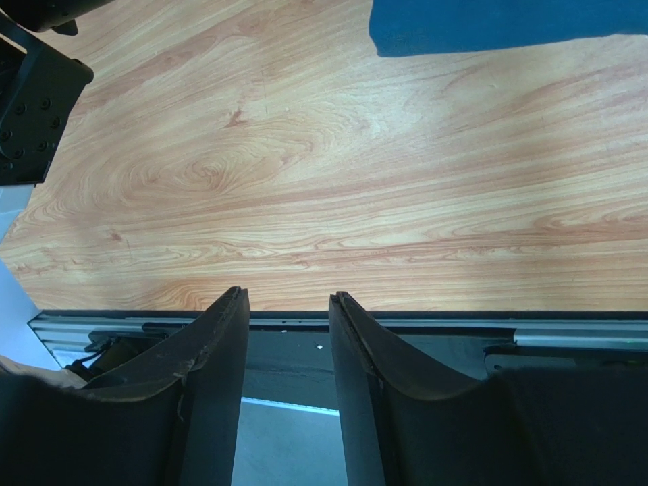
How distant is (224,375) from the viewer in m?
0.092

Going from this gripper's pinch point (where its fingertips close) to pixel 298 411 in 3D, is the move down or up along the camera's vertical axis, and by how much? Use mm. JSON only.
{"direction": "down", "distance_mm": 198}

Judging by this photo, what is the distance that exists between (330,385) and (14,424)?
488 millimetres

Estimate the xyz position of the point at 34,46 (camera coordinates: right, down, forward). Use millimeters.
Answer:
(-127, -86, 179)

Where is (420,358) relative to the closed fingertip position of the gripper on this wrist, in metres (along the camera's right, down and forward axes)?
(0.031, 0.005, -0.064)

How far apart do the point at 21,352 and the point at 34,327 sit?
0.061 metres

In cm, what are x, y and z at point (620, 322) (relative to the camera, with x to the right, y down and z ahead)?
(20.9, 5.6, 32.3)

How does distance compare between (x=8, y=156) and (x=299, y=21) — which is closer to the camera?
(x=8, y=156)

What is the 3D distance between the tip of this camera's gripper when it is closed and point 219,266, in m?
0.336

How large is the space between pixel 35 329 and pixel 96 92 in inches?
24.21

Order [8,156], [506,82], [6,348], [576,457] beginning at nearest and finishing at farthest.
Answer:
[576,457] → [8,156] → [506,82] → [6,348]

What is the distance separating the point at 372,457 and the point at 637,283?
31.0 centimetres

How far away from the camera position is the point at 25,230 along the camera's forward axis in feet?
2.003

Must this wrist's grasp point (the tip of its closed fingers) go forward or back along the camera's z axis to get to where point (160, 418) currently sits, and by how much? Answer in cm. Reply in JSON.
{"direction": "back", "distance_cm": 9.9}

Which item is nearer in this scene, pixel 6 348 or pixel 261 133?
pixel 261 133

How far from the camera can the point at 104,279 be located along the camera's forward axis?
1.933ft

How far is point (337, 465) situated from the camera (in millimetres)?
583

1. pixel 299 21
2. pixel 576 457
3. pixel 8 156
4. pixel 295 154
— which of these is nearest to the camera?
pixel 576 457

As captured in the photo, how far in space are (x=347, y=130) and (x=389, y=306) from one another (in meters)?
0.167

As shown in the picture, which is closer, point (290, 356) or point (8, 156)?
point (8, 156)

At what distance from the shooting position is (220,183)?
40.4cm

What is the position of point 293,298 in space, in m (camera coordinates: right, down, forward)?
(-0.032, 0.056, 0.448)

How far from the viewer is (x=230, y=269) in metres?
0.465

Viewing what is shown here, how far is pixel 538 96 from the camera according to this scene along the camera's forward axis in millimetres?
265

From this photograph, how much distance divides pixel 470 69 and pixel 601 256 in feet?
0.499

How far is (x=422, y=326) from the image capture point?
0.398 meters

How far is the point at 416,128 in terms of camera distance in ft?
0.995
